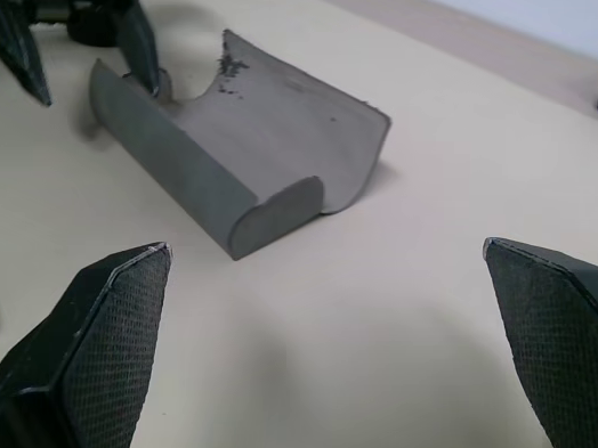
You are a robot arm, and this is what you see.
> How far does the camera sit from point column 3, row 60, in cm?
21.6 cm.
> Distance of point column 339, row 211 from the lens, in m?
0.240 m.
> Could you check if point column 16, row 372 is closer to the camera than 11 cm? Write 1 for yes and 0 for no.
1
